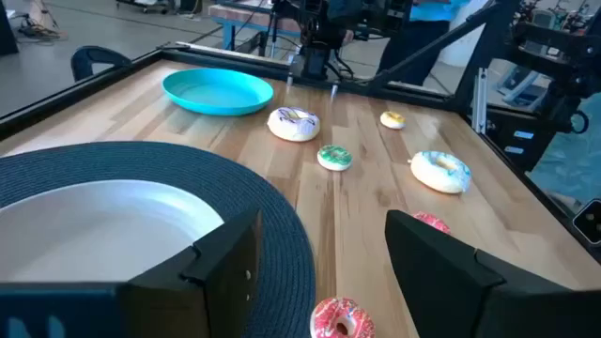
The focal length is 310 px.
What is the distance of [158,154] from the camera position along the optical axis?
0.394 metres

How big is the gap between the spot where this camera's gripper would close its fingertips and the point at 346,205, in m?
0.273

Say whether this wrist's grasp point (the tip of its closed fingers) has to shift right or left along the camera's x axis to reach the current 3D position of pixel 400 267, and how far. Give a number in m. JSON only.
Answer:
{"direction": "right", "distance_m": 0.020}

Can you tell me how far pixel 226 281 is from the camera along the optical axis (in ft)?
0.237

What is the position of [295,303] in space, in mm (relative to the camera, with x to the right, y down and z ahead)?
(-6, 109, 252)

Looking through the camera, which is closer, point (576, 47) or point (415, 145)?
point (415, 145)

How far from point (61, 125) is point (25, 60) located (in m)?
3.390

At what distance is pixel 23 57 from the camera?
9.250 feet

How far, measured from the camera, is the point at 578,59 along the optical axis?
690 mm

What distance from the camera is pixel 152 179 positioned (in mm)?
352

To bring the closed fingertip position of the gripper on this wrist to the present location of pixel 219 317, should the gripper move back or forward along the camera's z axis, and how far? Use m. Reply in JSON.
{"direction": "back", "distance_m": 0.041}

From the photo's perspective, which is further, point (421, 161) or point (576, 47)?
point (576, 47)

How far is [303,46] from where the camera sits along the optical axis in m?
0.700

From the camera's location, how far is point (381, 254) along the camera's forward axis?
31.8 centimetres

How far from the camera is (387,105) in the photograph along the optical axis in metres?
0.721

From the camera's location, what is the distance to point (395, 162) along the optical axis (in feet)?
1.610

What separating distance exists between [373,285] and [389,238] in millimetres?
201

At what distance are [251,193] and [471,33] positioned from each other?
66.9 cm

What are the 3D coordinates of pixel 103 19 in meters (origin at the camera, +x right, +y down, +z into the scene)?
(-2.721, -2.096, 4.117)

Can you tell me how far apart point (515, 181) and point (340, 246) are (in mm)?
373

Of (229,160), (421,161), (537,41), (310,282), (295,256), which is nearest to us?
(310,282)

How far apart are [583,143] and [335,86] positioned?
8.633 feet

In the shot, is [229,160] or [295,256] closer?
[295,256]

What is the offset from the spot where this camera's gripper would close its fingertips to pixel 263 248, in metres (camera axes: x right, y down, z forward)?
(-0.048, 0.055, 0.185)

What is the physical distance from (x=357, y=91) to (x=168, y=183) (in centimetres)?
53.8

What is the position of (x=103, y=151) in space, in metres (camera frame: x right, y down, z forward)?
(-0.251, -0.026, 0.380)

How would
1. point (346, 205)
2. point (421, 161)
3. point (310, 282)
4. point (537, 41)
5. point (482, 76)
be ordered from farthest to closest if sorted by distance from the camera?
point (537, 41) → point (482, 76) → point (421, 161) → point (346, 205) → point (310, 282)
